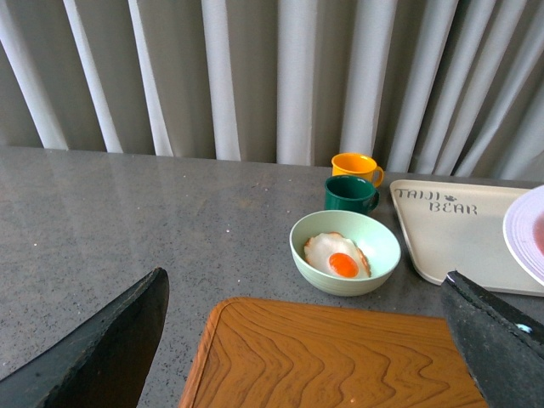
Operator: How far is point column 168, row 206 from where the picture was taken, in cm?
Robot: 56.6 centimeters.
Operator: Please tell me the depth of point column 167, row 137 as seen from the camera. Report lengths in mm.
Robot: About 688 millimeters from the camera.
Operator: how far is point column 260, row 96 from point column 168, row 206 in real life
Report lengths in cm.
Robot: It comes to 28.2 centimeters.
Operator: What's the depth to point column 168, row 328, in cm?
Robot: Point column 168, row 328 sits about 35.8 centimeters away.
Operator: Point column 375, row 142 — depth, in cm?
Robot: It's about 68.0 centimeters away.
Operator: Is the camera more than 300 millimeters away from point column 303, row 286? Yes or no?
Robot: yes
